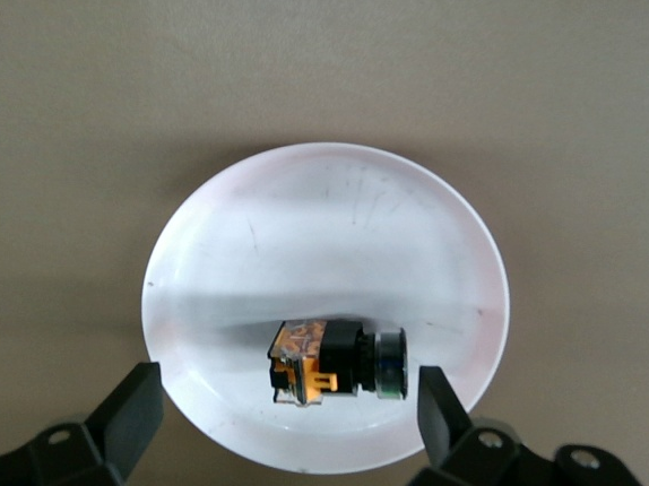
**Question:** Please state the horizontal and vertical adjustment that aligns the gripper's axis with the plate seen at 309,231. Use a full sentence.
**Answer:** The alignment correction needed for the plate seen at 309,231 in the gripper's frame is 4 mm to the right and 45 mm up.

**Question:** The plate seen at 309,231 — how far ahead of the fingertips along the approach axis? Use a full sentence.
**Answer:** The forward distance from the fingertips along the approach axis to the plate seen at 309,231 is 69 mm.

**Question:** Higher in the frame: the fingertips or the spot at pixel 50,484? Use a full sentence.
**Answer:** The fingertips are higher in the frame.

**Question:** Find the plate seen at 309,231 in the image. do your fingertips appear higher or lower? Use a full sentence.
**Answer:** In the image, the fingertips appear lower than the plate seen at 309,231.

